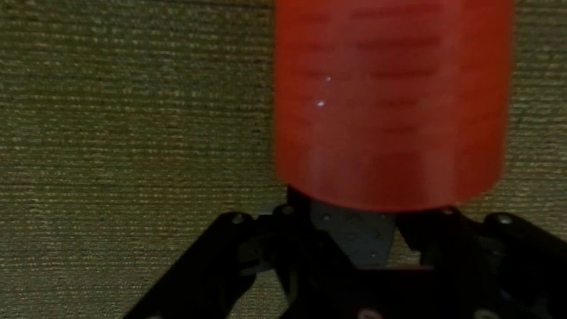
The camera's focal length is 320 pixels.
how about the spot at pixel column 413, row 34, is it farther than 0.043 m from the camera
yep
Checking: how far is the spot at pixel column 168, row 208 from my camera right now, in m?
0.168 m
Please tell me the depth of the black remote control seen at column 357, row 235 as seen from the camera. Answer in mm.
144 mm
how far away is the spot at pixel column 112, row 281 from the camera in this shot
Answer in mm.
192 mm
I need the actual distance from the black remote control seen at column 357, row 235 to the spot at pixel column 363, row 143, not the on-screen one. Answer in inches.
2.2 in
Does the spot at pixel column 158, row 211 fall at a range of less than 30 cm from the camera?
yep
